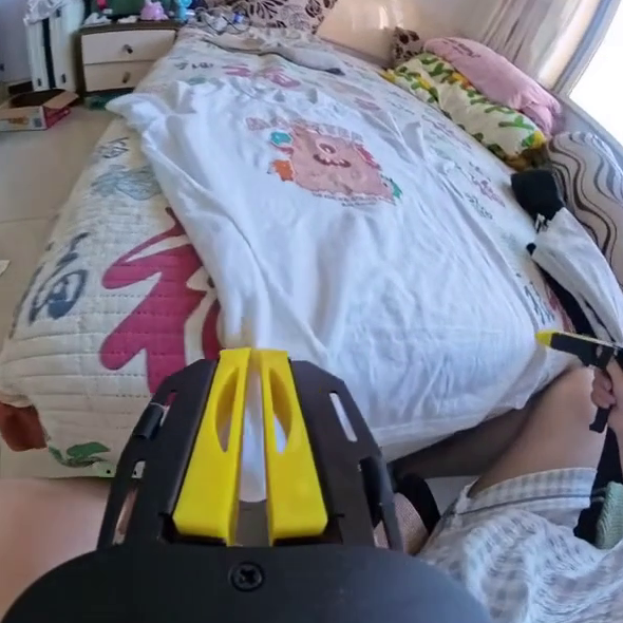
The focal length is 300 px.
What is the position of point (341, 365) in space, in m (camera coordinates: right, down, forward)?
(0.023, 0.039, 0.216)

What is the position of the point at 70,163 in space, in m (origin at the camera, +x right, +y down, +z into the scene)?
(-0.911, -0.628, 0.833)

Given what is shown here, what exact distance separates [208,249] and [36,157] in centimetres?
136.7

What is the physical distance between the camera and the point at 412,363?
250mm

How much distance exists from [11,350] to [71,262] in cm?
8.0

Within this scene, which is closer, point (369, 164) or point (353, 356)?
point (353, 356)

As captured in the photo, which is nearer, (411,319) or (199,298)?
(199,298)

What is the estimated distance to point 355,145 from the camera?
44.9cm

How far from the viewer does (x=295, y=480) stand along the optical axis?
66 millimetres

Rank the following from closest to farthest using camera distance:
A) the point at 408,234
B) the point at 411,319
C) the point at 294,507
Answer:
the point at 294,507 → the point at 411,319 → the point at 408,234

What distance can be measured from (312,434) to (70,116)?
6.199 feet

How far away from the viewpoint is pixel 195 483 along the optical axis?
2.40 inches

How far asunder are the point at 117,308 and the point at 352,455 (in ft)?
0.535

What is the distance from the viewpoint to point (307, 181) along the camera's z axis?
1.136ft

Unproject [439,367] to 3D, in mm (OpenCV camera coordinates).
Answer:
(123, 50, 267)

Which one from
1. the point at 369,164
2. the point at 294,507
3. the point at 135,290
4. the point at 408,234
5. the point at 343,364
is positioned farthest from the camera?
the point at 369,164

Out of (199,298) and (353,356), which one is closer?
(199,298)

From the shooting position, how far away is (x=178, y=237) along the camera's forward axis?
0.211 meters

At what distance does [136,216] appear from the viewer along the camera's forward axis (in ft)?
0.692

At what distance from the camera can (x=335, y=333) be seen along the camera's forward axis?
22.2 centimetres

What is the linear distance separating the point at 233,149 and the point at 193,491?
1.255 feet

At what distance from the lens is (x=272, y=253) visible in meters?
0.241

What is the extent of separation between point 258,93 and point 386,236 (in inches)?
15.84
